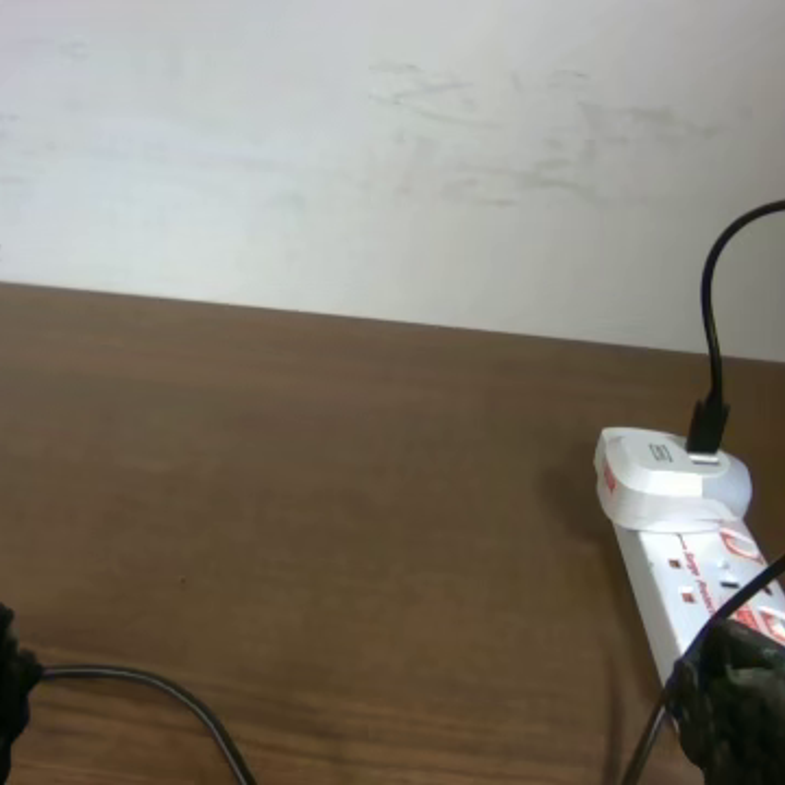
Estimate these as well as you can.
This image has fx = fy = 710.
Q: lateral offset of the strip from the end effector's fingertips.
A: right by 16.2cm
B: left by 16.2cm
A: right by 16.2cm
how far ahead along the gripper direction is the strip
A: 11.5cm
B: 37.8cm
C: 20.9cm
C: 20.9cm
